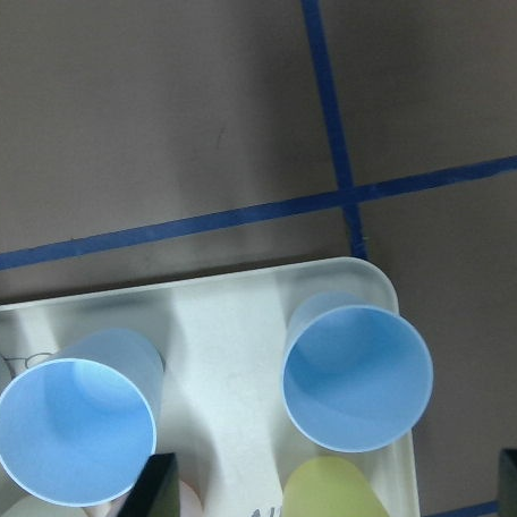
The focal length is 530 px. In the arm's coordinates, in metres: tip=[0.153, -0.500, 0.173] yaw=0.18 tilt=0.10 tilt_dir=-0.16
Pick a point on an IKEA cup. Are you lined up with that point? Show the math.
IKEA cup: pixel (330, 507)
Where the gripper would land: (291, 326)
Error right in the image ~ 0.017 m
Error up in the image ~ -0.093 m
Image right, in the arm's axes = (cos(yaw), sin(yaw)) = (cos(0.18), sin(0.18)) = (0.984, 0.179)
Image up, in the arm's axes = (-sin(yaw), cos(yaw)) = (-0.179, 0.984)
Move = error right * image right + error up * image up = 0.017 * (0.984, 0.179) + (-0.093) * (-0.179, 0.984) = (0.033, -0.088) m
New position = tip + move = (0.153, -0.500) + (0.033, -0.088) = (0.186, -0.588) m
Distance to move = sqrt(0.033**2 + (-0.088)**2) = 0.094 m
Lined up (within 0.02 m)? 0.094 >= 0.02, so no
